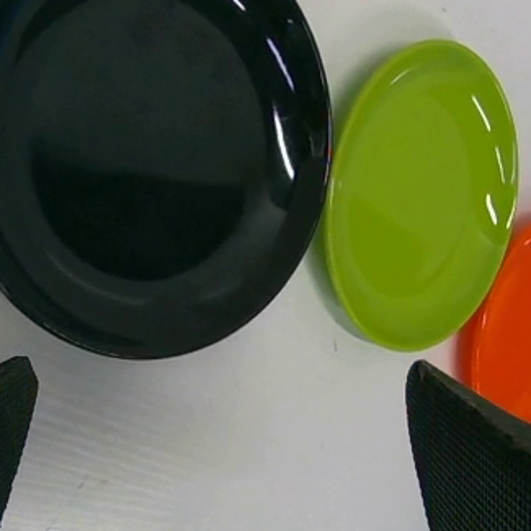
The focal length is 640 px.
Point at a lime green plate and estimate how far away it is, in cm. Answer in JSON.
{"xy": [425, 169], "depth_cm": 32.2}
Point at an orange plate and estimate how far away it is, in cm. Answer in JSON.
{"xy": [530, 334], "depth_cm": 42.3}
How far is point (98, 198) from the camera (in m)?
0.214
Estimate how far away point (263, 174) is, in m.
0.253
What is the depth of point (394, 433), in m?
0.358
